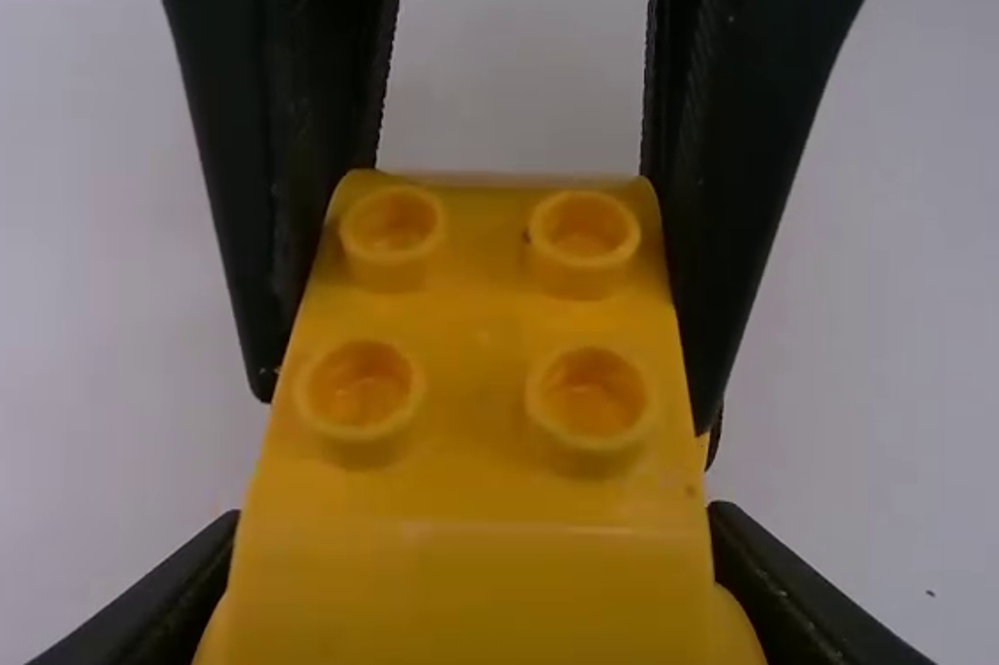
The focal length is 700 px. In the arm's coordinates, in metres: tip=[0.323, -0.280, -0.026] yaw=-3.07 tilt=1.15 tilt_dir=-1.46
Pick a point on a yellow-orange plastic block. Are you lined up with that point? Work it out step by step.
Yellow-orange plastic block: pixel (472, 527)
Spot straight below the gripper: (478, 547)
Offset right in the image ≈ 0.003 m
Offset up in the image ≈ -0.013 m, ignoring height (the point only appears above the landing spot because of the viewpoint)
Image right, in the arm's axes = (cos(yaw), sin(yaw)) = (cos(-3.07), sin(-3.07)) = (-0.997, -0.072)
Image up, in the arm's axes = (-sin(yaw), cos(yaw)) = (0.072, -0.997)
Move = offset right * image right + offset up * image up = 0.003 * (-0.997, -0.072) + (-0.013) * (0.072, -0.997) = (-0.004, 0.013) m
Target = tip + move = (0.323, -0.280) + (-0.004, 0.013) = (0.319, -0.267) m
Length of the move = sqrt((-0.004)^2 + 0.013^2) = 0.014 m
Lined up (within 0.02 m)? 0.014 < 0.02, so yes
